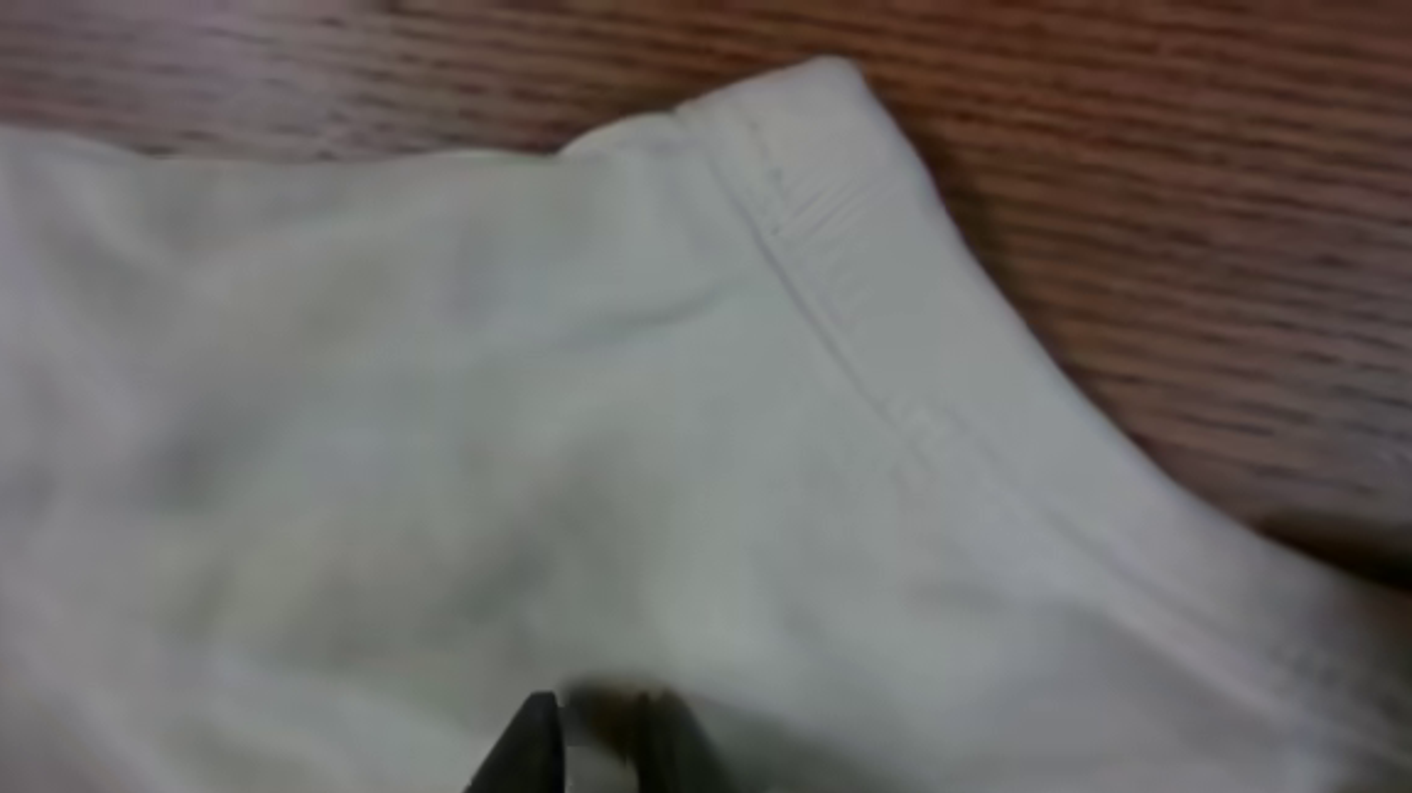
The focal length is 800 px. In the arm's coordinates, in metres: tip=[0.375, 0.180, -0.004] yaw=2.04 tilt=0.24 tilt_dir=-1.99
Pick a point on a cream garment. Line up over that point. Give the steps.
Cream garment: at (345, 450)
Spot straight below the gripper: (619, 721)
Gap right in the image ~ -0.035 m
Gap up in the image ~ 0.031 m
Image right, in the arm's axes = (cos(yaw), sin(yaw)) = (cos(2.04), sin(2.04)) = (-0.452, 0.892)
Image up, in the arm's axes = (-sin(yaw), cos(yaw)) = (-0.892, -0.452)
Move = gap right * image right + gap up * image up = -0.035 * (-0.452, 0.892) + 0.031 * (-0.892, -0.452) = (-0.012, -0.045) m
Target = tip + move = (0.375, 0.180) + (-0.012, -0.045) = (0.363, 0.135) m
Distance to move = sqrt((-0.012)**2 + (-0.045)**2) = 0.047 m
Lined up before the move (within 0.02 m)? 0.047 >= 0.02, so no
